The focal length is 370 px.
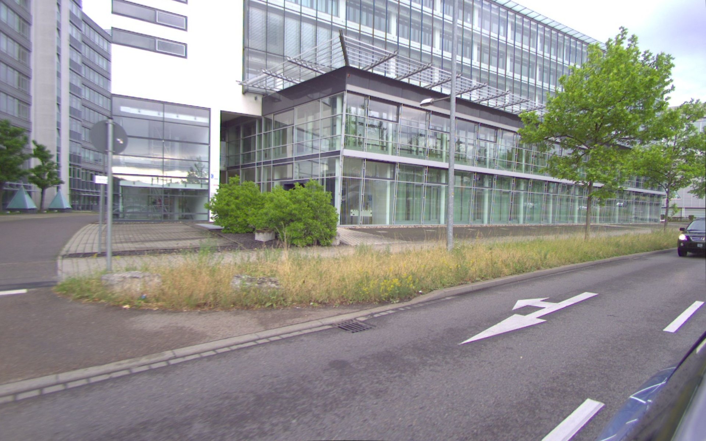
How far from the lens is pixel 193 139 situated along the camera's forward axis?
2835cm

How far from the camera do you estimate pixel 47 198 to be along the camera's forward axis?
5137 cm

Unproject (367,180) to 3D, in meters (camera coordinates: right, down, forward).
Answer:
(1.36, -2.47, 26.35)

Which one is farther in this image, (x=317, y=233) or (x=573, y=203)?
(x=573, y=203)

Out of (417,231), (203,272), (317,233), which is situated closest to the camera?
(203,272)

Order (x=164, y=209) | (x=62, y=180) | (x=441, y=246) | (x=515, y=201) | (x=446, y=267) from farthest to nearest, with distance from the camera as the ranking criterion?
1. (x=62, y=180)
2. (x=515, y=201)
3. (x=164, y=209)
4. (x=441, y=246)
5. (x=446, y=267)

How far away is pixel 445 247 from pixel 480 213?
19.9m

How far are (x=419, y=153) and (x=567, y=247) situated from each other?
45.5ft

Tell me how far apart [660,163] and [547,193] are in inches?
407

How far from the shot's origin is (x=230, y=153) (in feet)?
102

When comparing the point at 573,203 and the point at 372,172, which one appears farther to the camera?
the point at 573,203

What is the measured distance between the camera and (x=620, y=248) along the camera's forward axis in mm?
14837

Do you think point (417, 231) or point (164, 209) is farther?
point (164, 209)

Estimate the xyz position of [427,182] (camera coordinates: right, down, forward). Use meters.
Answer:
(5.39, -2.18, 24.76)

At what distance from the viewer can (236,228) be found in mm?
15761

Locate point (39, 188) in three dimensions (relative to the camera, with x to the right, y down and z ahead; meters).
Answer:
(-43.31, -3.72, 51.23)

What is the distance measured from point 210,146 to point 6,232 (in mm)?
12134

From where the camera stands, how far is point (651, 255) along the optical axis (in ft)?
50.4

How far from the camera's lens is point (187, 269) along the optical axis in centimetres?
662

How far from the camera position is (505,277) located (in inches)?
343

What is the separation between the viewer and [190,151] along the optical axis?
2890cm

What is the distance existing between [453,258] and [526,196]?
2637cm

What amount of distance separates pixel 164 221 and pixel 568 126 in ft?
77.5
